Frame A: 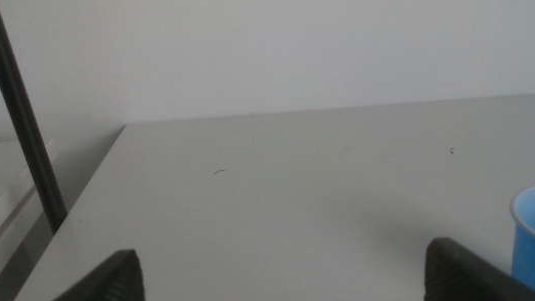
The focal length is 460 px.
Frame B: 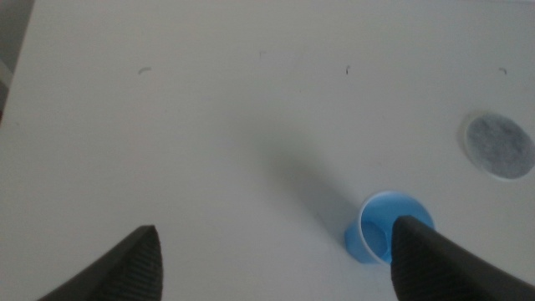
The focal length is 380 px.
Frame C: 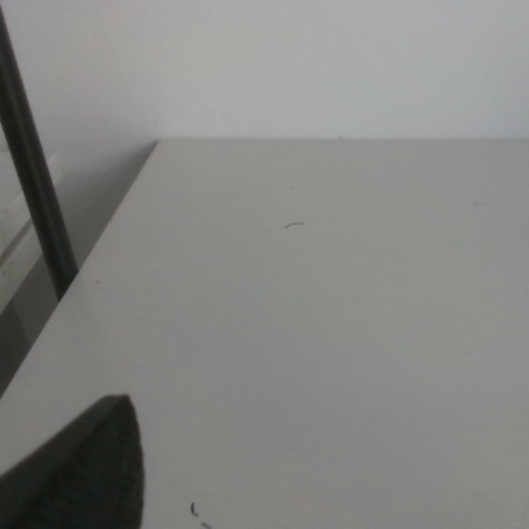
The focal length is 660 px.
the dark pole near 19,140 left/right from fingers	19.4 centimetres to the left
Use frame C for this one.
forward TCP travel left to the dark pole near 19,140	31.5 centimetres
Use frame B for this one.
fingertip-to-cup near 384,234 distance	30.5 centimetres
